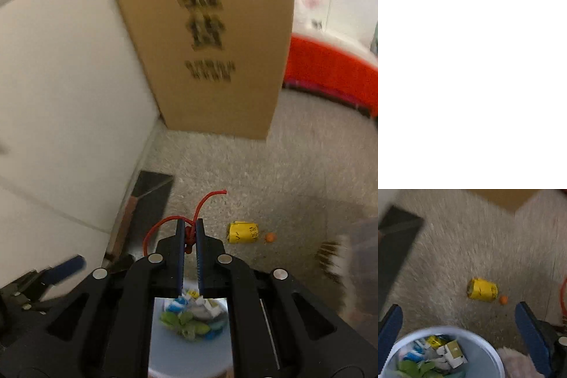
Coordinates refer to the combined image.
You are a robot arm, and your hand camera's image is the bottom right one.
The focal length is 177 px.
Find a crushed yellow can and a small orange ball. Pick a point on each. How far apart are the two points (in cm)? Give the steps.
Crushed yellow can: pixel (483, 288), depth ~ 56.2 cm
Small orange ball: pixel (504, 300), depth ~ 61.1 cm
Difference across the image ~ 9.9 cm
Depth difference = 61.1 - 56.2 = 4.9 cm
Total distance = sqrt(difference across the image**2 + depth difference**2) = sqrt(9.9**2 + 4.9**2) = 11.0 cm
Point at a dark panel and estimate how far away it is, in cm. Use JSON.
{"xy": [391, 251], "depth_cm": 56.0}
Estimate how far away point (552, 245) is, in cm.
77.5
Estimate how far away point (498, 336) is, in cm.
57.5
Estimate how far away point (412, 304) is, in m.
0.53
